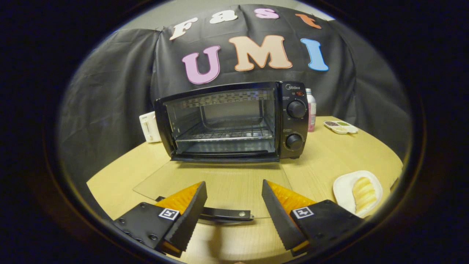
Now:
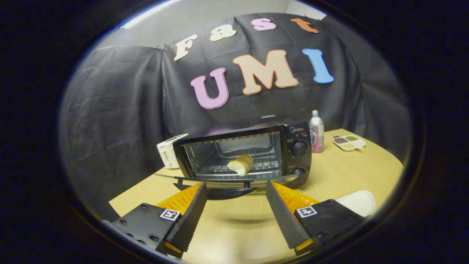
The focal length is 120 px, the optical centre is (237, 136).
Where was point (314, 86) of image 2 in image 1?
[308, 72]
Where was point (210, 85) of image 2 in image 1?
[202, 62]
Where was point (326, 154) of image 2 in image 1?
[318, 133]
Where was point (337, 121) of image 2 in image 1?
[328, 108]
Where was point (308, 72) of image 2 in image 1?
[304, 58]
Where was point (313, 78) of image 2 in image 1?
[307, 64]
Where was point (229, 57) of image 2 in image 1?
[225, 37]
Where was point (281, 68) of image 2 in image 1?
[277, 51]
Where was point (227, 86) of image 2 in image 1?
[219, 62]
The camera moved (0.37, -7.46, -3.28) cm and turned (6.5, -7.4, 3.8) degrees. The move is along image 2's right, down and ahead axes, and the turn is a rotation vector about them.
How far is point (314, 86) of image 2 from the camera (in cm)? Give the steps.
In image 1: (308, 72)
Lens distortion: too large to triangulate
Estimated depth ≈ 53.6 cm
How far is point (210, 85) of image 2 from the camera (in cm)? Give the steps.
In image 1: (202, 62)
Lens distortion: too large to triangulate
Estimated depth ≈ 73.1 cm
